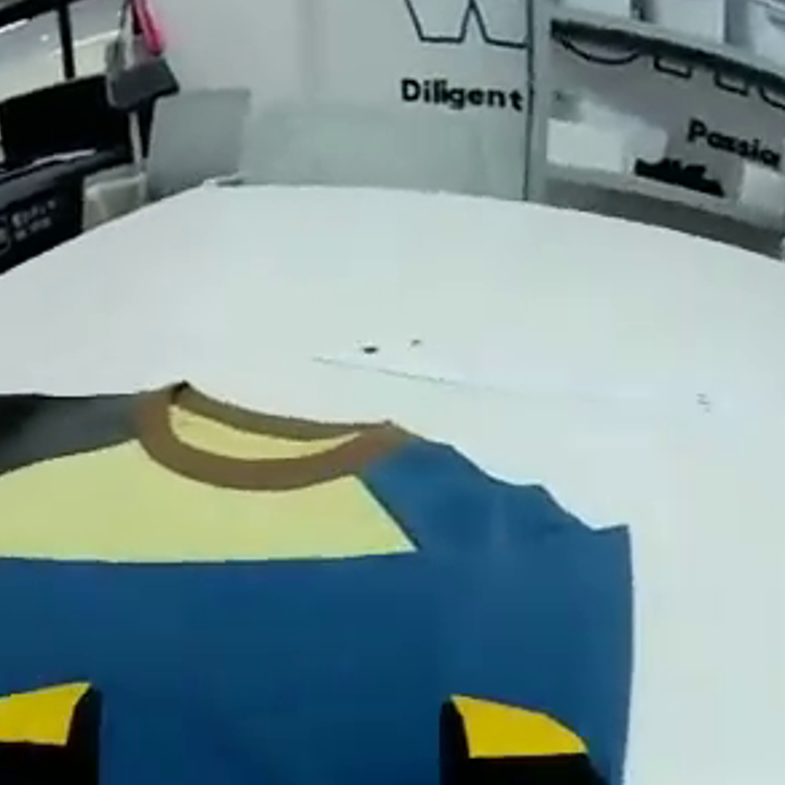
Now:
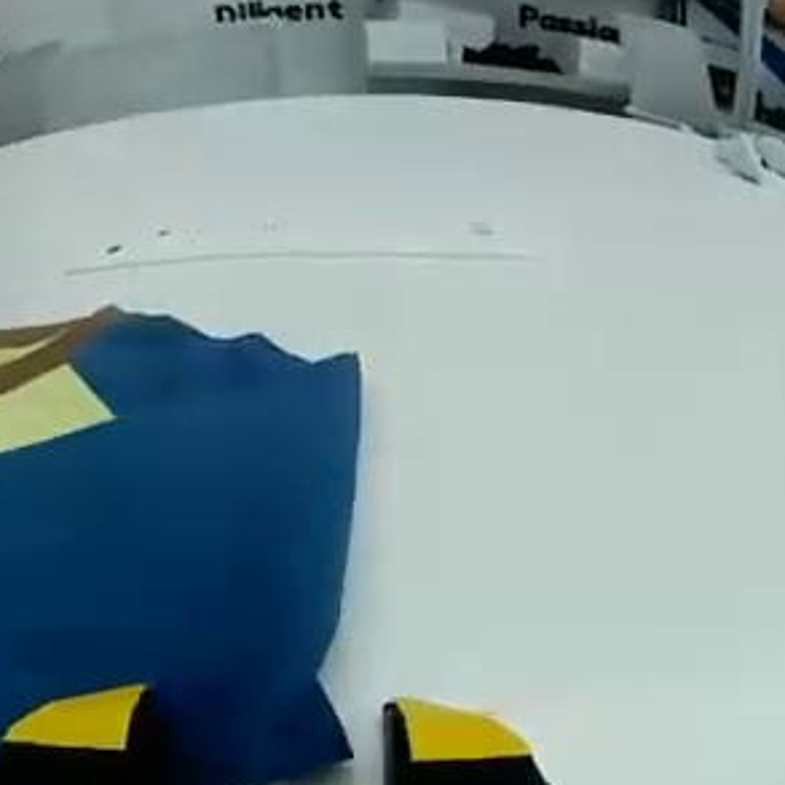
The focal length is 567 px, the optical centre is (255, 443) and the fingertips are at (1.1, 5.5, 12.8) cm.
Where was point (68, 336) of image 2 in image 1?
[353, 444]
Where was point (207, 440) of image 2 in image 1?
[510, 593]
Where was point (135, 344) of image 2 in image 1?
[424, 471]
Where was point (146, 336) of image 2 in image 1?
[433, 464]
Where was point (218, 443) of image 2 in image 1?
[520, 597]
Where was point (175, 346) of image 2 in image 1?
[464, 483]
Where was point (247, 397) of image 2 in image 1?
[538, 556]
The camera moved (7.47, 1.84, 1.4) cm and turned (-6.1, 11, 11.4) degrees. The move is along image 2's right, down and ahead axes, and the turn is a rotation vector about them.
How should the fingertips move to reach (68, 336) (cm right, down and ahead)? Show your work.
Same point in image 1: (353, 444)
Lens distortion: small
With the camera's turn undone = (353, 444) rotated by (6.1, -11, -11.4) degrees = (236, 376)
Parallax in x = 236 - 68 = 168 px
Pixels from centre = 236 - 255 = -19 px
Depth = (focal length * move right - pixels from centre * move ahead) / parallax = (567 * 7.47 - (-19) * 1.4) / 168 = (4235.49 - (-26.6)) / 168 = 4262.09 / 168 = 25.4 cm
Right of the camera: about -8.8 cm
Down from the camera: about -5.1 cm
Offset = (right, down, depth) - fingertips = (-8.8, -5.1, 25.4) - (1.1, 5.5, 12.8) = (-9.9, -10.6, 12.6) cm
Between the fingers? no
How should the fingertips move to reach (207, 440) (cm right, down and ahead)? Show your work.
Same point in image 1: (510, 593)
Lens distortion: too large to triangulate
Depth by eye: about 18.7 cm
Right of the camera = (x - centre x) * depth / focal length = (207 - 255) * 18.7 / 567 = -1.6 cm
Down from the camera = (y - centre y) * depth / focal length = (440 - 443) * 18.7 / 567 = -0.1 cm
Offset = (right, down, depth) - fingertips = (-1.6, -0.1, 18.7) - (1.1, 5.5, 12.8) = (-2.7, -5.6, 5.9) cm
Between the fingers? no
